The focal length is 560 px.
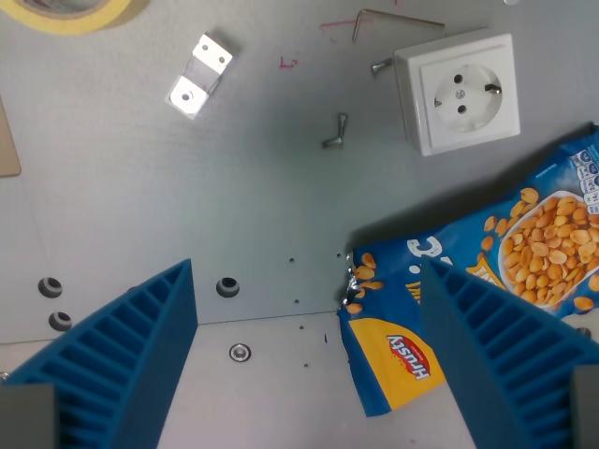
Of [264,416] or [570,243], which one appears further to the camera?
[264,416]

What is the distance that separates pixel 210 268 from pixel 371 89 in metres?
0.203

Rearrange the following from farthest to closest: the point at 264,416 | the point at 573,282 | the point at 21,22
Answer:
the point at 264,416
the point at 573,282
the point at 21,22

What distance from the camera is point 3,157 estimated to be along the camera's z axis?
442 mm

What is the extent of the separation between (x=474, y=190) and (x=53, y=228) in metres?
0.349

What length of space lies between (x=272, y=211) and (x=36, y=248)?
0.661 ft

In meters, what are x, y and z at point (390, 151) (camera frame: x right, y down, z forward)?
(0.070, -0.064, 0.452)

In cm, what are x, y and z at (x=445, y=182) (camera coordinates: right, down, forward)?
(11.8, -4.0, 46.5)

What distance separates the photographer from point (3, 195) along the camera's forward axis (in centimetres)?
46.0

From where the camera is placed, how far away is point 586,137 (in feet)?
1.419

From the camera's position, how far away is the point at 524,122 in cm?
44.4

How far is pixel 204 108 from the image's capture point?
17.04 inches

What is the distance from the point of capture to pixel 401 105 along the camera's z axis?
0.436m

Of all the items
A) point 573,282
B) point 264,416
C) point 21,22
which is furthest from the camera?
point 264,416

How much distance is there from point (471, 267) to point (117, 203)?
0.956 feet

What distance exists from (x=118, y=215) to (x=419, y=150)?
249 millimetres

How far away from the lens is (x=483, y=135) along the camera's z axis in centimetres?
40.0

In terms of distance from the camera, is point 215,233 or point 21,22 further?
point 215,233

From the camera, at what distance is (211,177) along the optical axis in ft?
1.501

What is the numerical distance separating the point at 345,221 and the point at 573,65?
20.8 cm

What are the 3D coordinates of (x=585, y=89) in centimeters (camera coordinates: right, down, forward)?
(21.5, -10.8, 43.5)

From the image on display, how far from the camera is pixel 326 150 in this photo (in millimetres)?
450
